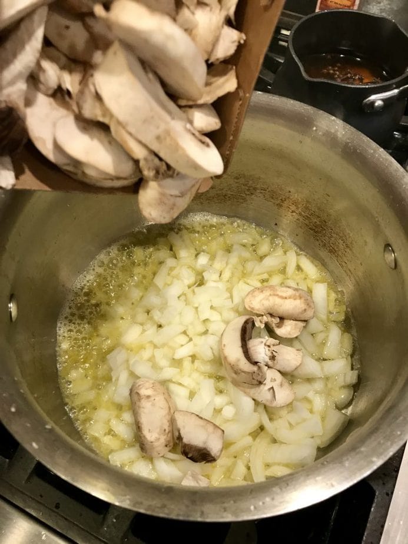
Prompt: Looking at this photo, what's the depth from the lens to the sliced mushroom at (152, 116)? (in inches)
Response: Somewhere near 10.4 in.

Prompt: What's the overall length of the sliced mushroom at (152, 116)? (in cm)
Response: I'd put the sliced mushroom at (152, 116) at 5.5 cm.

